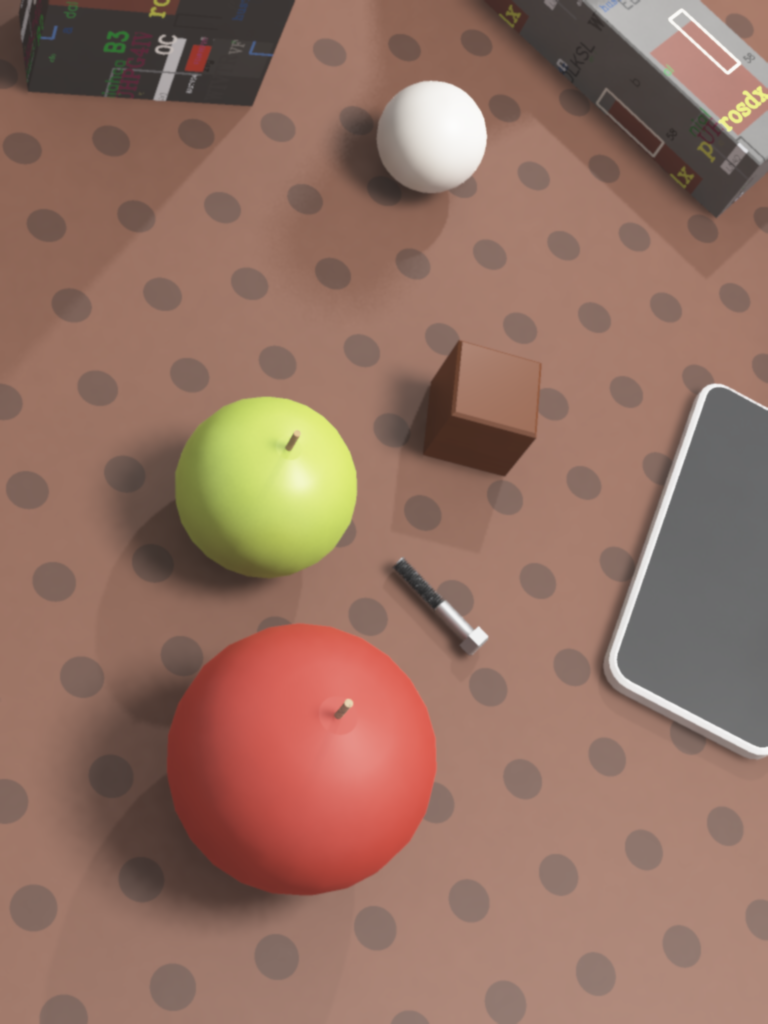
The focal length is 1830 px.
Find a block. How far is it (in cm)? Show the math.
Position in the image: (482, 408)
Edge pixels: (468, 466), (498, 351)
Apparent size = √((498 - 468)² + (466 - 351)²) = 119 px
Physical size ≈ 4.4 cm
Depth = focal length × physical size / apparent size = 1830 × 4.4 / 119 = 67.7 cm
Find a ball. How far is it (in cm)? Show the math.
Position in the image: (431, 137)
Edge pixels: (431, 81), (431, 192)
Apparent size = 192 - 81 = 111 px
Physical size ≈ 4.2 cm
Depth = focal length × physical size / apparent size = 1830 × 4.2 / 111 = 69.2 cm
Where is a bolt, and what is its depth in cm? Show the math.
Position in the image: (442, 608)
Edge pixels: (396, 563), (479, 646)
Apparent size = √((479 - 396)² + (646 - 563)²) = 117 px
Physical size ≈ 4.1 cm
Depth = focal length × physical size / apparent size = 1830 × 4.1 / 117 = 64.1 cm
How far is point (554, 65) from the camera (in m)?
0.782
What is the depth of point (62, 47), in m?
0.668
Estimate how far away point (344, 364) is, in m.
0.679
